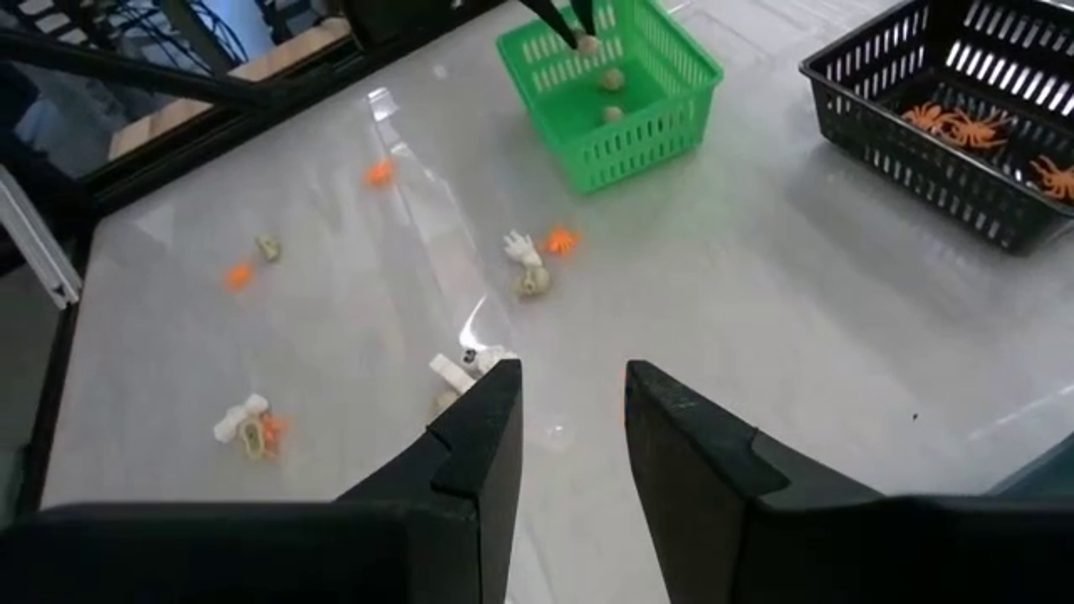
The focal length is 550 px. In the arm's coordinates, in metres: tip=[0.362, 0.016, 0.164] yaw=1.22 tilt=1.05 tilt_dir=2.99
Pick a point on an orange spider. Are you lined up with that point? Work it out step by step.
Orange spider: at (1058, 177)
Going straight down, the gripper lands at: (683, 564)
Gap right in the picture ≈ 0.214 m
Gap up in the picture ≈ 0.163 m
Picture right, in the arm's axes = (cos(yaw), sin(yaw)) = (cos(1.22), sin(1.22)) = (0.344, 0.939)
Picture up, in the arm's axes = (-sin(yaw), cos(yaw)) = (-0.939, 0.344)
Move = gap right × picture right + gap up × picture up = 0.214 × (0.344, 0.939) + 0.163 × (-0.939, 0.344) = (-0.079, 0.257) m
New position = tip + move = (0.362, 0.016) + (-0.079, 0.257) = (0.283, 0.273) m
Distance to move = √((-0.079)² + 0.257²) = 0.269 m
Lined up (within 0.02 m)? 0.269 ≥ 0.02, so no
